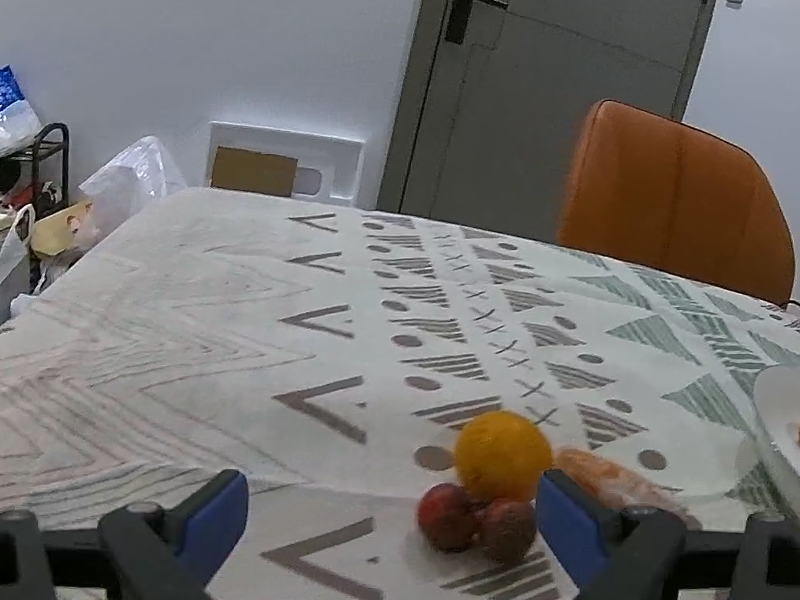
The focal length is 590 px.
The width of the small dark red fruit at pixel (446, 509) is 0.023 m.
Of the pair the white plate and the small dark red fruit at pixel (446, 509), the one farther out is the white plate.
